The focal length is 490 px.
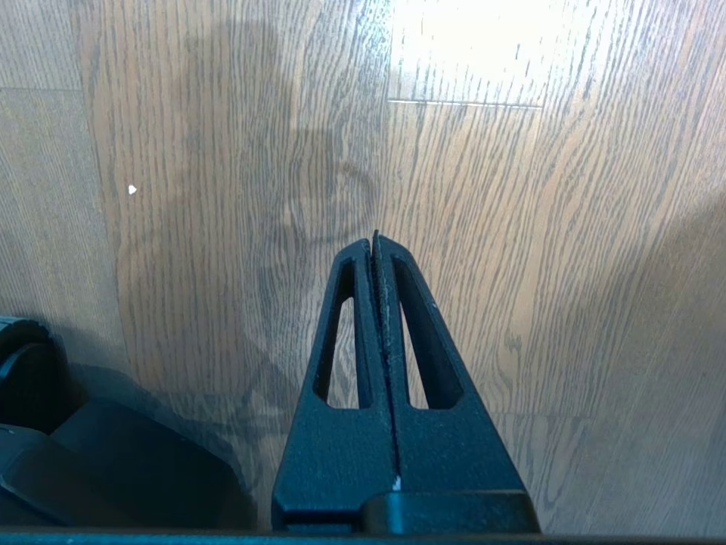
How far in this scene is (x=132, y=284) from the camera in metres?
0.465

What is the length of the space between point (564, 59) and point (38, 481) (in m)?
0.488

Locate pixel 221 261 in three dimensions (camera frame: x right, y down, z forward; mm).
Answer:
(-136, -11, 457)

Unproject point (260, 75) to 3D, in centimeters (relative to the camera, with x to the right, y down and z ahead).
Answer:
(-8.5, -16.1, 39.0)

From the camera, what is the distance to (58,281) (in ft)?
1.517

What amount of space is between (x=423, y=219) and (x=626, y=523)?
47.0 cm

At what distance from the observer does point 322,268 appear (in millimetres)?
462

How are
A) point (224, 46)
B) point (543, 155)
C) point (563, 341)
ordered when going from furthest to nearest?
1. point (563, 341)
2. point (543, 155)
3. point (224, 46)

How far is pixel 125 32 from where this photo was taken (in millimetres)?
374

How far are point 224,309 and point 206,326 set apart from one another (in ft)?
0.092

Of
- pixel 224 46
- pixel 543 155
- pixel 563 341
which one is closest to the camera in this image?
pixel 224 46

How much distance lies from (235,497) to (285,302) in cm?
22.7

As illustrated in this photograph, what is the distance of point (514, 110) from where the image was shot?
407mm

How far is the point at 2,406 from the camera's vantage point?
394mm

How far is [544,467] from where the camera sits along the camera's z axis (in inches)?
22.30

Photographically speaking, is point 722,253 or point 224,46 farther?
point 722,253

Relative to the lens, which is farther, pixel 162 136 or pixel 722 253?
pixel 722 253

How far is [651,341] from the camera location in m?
0.500

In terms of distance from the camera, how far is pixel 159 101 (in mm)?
396

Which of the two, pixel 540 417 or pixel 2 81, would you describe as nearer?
pixel 2 81

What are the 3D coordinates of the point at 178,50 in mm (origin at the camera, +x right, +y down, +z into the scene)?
(-150, -179, 381)

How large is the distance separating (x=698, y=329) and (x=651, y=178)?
0.559 ft

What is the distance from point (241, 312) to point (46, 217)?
20.3 cm
